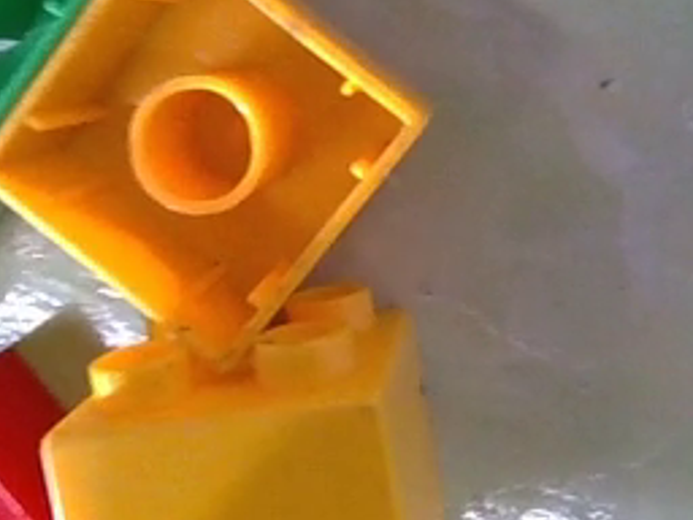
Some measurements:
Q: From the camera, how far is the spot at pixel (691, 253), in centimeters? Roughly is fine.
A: 12 cm.
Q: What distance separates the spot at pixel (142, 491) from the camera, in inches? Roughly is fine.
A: That's 4 in.
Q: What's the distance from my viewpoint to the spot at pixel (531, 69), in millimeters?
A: Close to 115 mm.
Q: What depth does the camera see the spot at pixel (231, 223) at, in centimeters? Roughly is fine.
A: Estimated at 11 cm.
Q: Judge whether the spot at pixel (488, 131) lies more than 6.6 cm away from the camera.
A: Yes.
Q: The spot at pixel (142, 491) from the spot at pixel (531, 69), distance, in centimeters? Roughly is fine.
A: Roughly 6 cm in a straight line.
